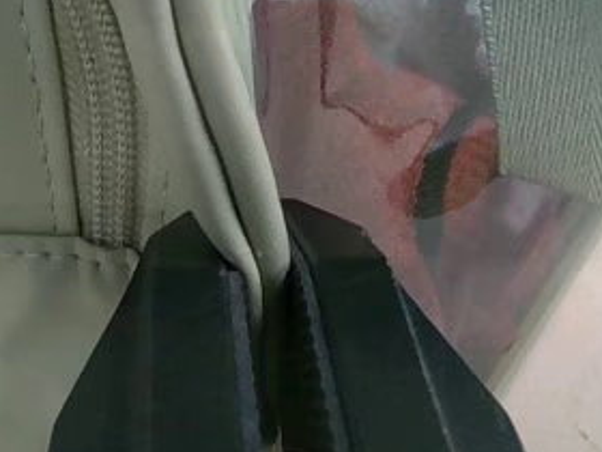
**How far is the point at <155, 274> from where the picture was taken?**
7.3 cm

**How far is the point at <334, 231> from where the picture was taken?**
8.0 cm

**How far is the point at <228, 255> from where the picture was taken?**
7.6 cm

**How far is the point at <9, 13> from where the picture was taken?**
9.5 cm

**How far is the point at <52, 82> from where the picture was taken?**
9.9 cm

**How far is the point at <474, 401> from where the picture was taken?**
6.9 cm

